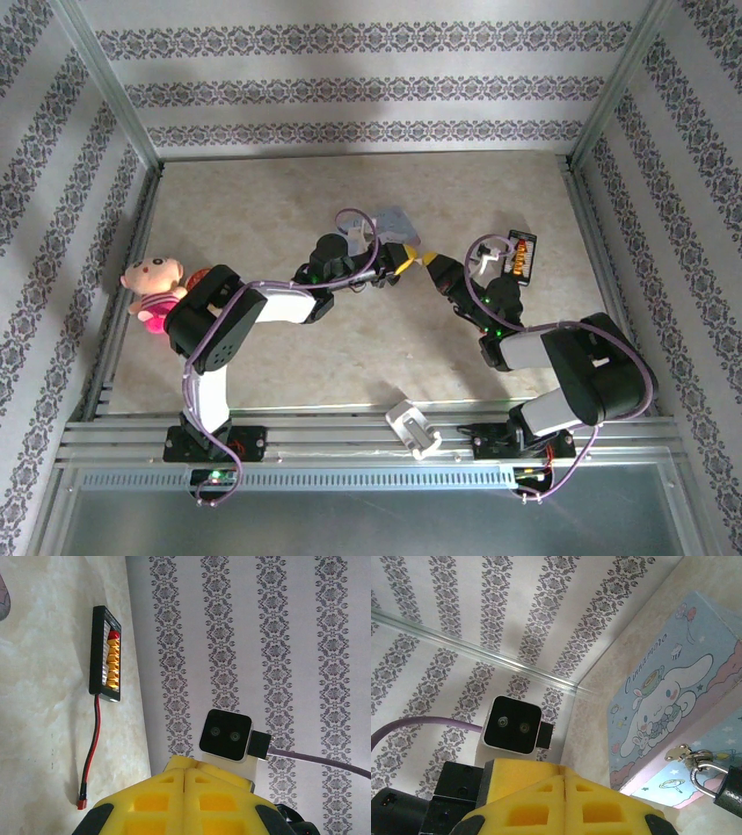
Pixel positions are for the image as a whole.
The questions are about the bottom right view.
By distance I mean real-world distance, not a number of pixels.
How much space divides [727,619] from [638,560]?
1.185ft

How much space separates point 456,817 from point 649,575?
1.729 feet

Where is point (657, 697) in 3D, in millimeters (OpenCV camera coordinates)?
(92, 1, 226)

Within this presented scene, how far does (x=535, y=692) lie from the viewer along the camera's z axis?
0.921m

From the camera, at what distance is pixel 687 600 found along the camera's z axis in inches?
8.90

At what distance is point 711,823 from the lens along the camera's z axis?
21.4 cm

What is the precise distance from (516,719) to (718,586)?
30.9cm

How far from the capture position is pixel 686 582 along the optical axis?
1.296ft

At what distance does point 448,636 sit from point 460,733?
1.120 feet

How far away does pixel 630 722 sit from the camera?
261mm

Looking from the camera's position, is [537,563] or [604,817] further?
[537,563]

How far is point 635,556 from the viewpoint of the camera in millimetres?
471

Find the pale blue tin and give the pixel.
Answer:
(676, 692)

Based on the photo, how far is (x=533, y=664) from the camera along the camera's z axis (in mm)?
911

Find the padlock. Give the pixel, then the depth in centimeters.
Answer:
[739, 795], 17.6 centimeters

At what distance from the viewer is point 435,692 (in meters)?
0.822

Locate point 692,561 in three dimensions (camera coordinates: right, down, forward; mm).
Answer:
(222, -219, 400)

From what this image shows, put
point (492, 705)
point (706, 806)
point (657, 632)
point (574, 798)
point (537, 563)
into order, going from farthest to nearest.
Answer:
point (537, 563) → point (657, 632) → point (706, 806) → point (492, 705) → point (574, 798)

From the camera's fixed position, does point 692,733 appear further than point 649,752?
No
